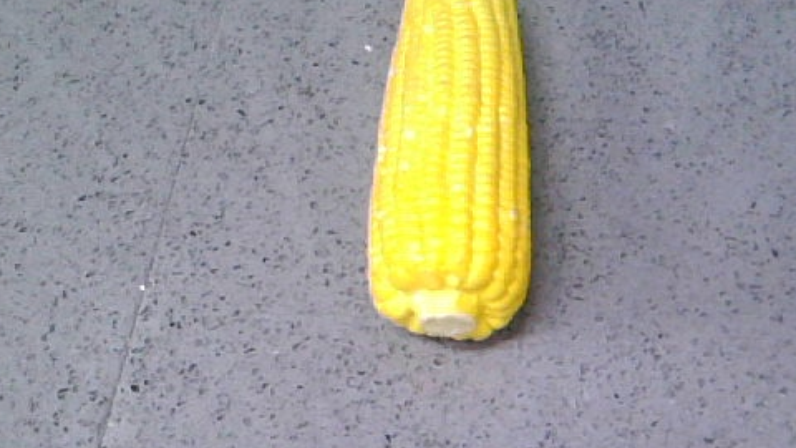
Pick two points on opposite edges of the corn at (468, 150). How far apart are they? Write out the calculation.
True span ≈ 5.0 cm
Edge pixels: (377, 150), (529, 150)
Apparent span = 529 - 377 = 152 px
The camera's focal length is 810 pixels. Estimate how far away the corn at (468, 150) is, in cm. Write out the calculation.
Depth = focal length · true span / apparent span = 810 · 5.0 / 152 = 26.6 cm
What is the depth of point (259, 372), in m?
0.266
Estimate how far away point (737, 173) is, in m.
0.303
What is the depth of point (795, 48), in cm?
33.4
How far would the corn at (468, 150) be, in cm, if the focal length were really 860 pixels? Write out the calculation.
Depth = focal length · true span / apparent span = 860 · 5.0 / 152 = 28.3 cm
